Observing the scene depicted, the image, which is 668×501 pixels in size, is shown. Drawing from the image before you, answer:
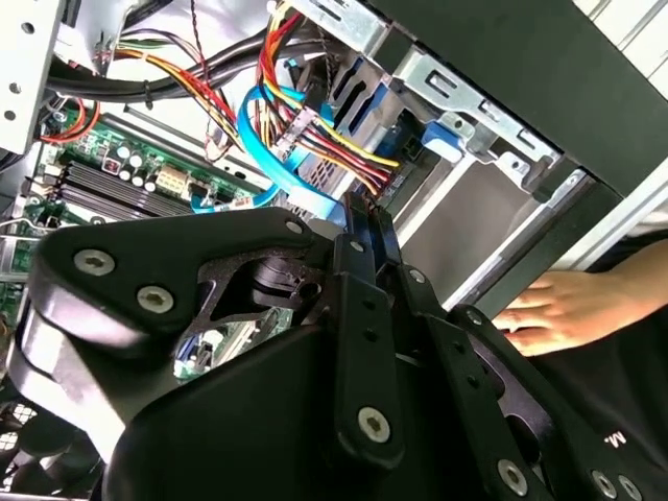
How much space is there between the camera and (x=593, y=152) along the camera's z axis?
0.541ft

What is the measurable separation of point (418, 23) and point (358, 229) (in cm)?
6.7

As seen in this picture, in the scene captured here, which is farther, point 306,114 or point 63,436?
point 63,436

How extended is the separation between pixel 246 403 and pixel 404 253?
247 mm

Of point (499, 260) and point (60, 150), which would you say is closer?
point (499, 260)

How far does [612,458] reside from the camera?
0.087 metres

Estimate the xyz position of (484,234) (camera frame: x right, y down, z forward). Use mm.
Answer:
(86, -8, 234)

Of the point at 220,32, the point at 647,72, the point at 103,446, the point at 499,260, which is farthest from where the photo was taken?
the point at 647,72

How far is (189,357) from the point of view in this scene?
0.421m

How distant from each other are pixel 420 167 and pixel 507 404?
0.107 metres

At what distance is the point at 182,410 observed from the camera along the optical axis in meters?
0.060

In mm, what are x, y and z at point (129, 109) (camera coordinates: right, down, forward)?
(-141, -97, 285)

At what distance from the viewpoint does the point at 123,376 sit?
0.223 feet

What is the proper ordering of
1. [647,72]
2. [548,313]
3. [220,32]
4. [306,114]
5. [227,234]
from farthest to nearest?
[548,313], [647,72], [220,32], [306,114], [227,234]

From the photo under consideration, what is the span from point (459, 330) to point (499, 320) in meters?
0.378

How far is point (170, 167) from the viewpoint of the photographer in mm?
303

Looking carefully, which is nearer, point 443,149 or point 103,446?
point 103,446

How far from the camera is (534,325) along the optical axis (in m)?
0.433

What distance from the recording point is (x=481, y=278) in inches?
8.10

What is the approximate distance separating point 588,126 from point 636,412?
0.546m

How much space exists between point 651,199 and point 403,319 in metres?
0.437

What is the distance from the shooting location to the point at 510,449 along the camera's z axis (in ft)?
0.237

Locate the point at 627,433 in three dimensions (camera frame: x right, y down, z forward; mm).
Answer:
(395, 248, 547)
